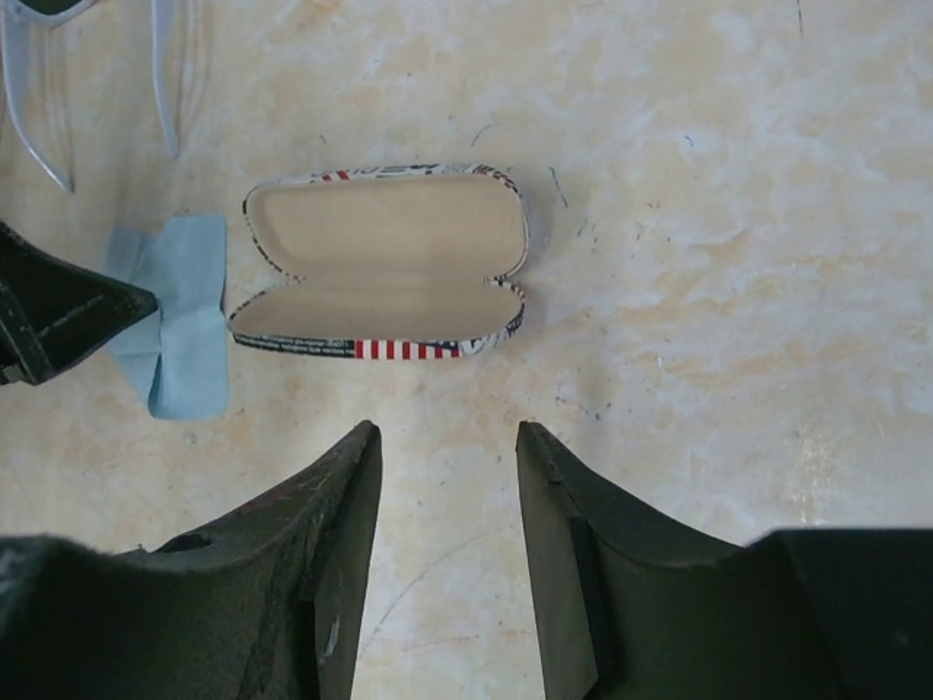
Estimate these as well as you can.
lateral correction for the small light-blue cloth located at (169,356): Left.
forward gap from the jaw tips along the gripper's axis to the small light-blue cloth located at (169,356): 6.3 inches.
